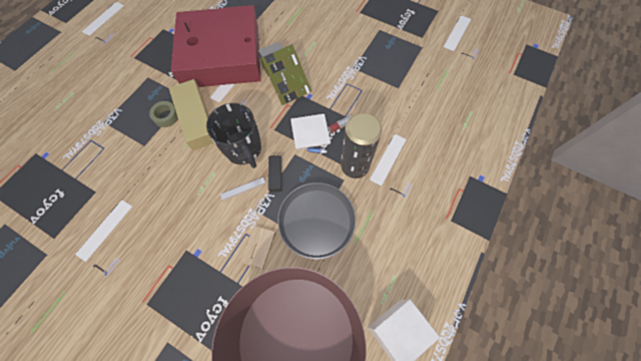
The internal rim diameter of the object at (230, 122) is 7.6 centimetres.
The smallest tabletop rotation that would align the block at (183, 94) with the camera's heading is 23°.
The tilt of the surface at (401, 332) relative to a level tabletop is 0°.
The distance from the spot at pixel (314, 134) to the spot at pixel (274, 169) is 10.6 centimetres.
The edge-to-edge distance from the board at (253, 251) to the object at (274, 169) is 6.5 centimetres.
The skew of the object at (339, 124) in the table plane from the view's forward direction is 60°.
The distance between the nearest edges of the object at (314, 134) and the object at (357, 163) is 3.8 centimetres.
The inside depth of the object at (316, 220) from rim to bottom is 1.6 centimetres.
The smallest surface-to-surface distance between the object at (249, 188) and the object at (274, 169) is 0.6 centimetres.
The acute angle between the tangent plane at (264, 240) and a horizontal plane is 1°.
